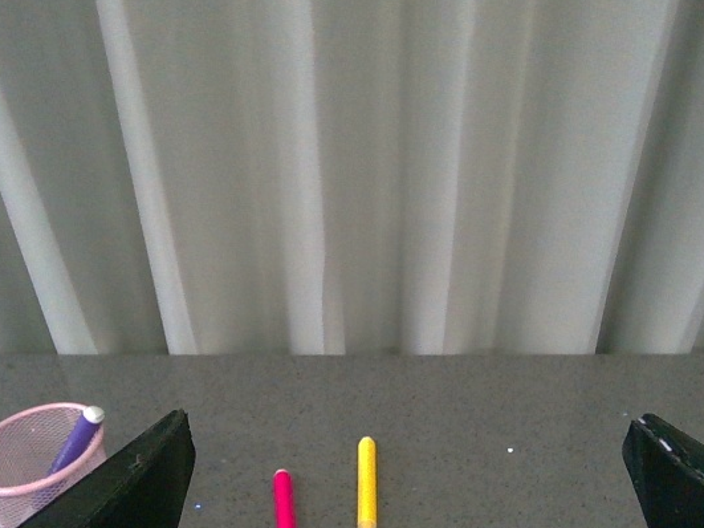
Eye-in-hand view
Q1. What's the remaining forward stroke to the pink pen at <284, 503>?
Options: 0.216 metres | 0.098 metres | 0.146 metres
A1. 0.216 metres

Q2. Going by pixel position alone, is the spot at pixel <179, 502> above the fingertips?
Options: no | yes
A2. no

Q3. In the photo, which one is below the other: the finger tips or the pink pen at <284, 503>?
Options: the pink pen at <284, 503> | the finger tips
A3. the pink pen at <284, 503>

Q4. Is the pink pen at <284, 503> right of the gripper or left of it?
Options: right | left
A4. left

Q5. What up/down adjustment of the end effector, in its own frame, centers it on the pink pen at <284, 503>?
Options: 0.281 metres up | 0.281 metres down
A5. 0.281 metres down

